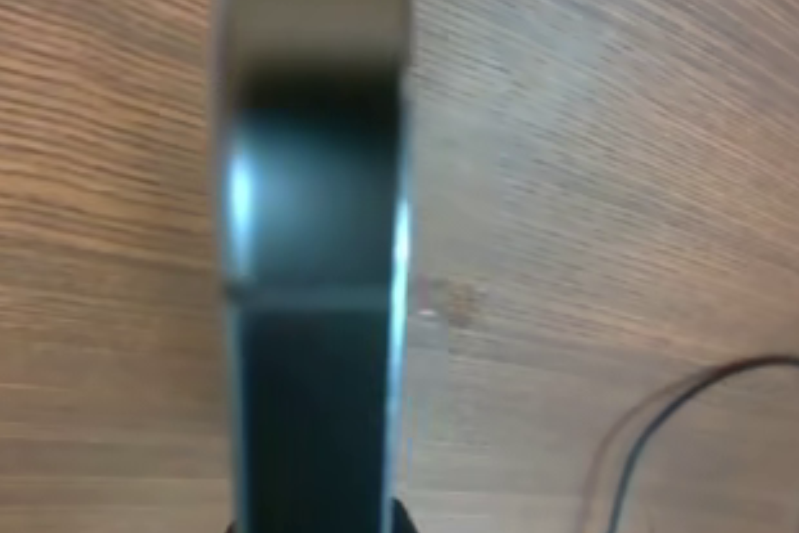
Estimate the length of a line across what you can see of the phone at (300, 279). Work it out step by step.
True size ≈ 1.1 cm
Endpoints: (225, 279), (405, 279)
Apparent size = 405 − 225 = 180 px
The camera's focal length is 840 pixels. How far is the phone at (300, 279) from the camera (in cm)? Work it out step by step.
Depth = focal length × true size ÷ apparent size = 840 × 1.1 ÷ 180 = 5.1 cm
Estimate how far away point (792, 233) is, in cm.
33.1
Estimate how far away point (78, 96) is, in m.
0.187
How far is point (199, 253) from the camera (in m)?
0.223
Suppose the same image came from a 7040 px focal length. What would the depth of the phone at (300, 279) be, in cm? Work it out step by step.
Depth = focal length × true size ÷ apparent size = 7040 × 1.1 ÷ 180 = 43.0 cm
